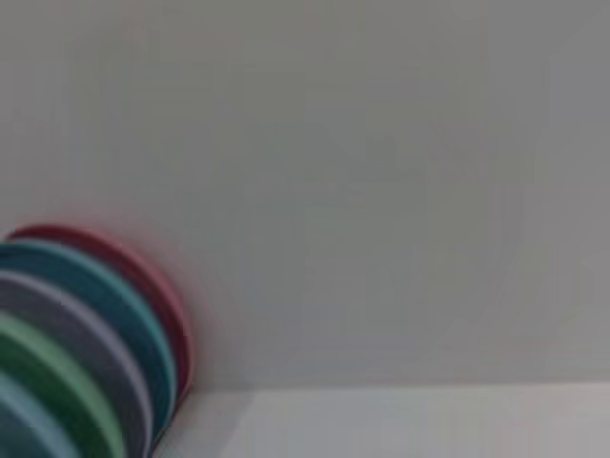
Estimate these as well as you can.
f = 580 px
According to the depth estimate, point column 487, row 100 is 358 millimeters from the camera.
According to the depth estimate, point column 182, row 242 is 446 millimeters from the camera.
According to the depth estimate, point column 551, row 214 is 388 millimeters from the camera.
